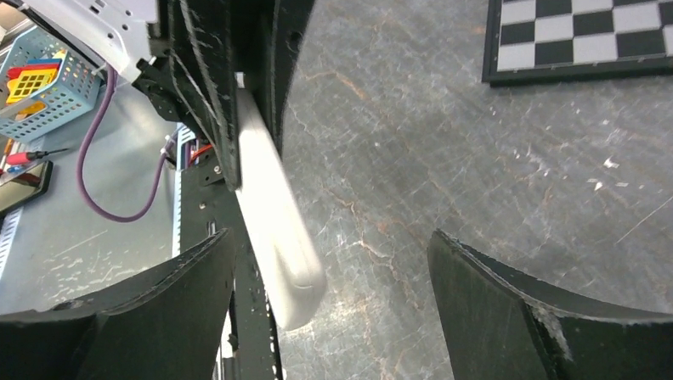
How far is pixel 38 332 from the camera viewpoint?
4.9cm

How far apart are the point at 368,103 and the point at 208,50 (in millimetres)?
324

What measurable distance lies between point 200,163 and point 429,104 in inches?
12.83

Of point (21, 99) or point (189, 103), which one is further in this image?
point (21, 99)

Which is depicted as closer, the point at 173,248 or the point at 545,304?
the point at 545,304

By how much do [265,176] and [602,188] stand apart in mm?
306

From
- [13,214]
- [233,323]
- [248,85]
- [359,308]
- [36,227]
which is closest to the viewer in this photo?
[248,85]

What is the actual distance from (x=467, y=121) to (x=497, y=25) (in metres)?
0.13

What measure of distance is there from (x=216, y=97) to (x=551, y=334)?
0.545ft

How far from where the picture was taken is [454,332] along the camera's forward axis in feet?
0.38

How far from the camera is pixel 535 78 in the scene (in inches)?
14.91

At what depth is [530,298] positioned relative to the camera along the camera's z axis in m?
0.08

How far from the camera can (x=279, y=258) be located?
0.16m

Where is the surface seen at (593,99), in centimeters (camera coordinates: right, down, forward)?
(25.6, -9.0, 36.4)

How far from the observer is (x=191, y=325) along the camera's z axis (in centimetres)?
10.0

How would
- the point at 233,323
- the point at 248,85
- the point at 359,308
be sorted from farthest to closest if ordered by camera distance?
1. the point at 233,323
2. the point at 359,308
3. the point at 248,85

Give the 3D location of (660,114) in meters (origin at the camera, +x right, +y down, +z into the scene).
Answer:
(0.296, -0.069, 0.334)

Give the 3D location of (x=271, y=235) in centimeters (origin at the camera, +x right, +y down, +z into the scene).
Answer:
(-2.9, 2.1, 16.6)

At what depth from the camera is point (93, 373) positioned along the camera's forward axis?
61 millimetres

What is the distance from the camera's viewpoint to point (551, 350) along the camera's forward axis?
6.3 cm

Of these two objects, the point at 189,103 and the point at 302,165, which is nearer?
the point at 189,103

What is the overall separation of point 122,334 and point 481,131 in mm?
390

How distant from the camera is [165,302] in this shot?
0.09 metres
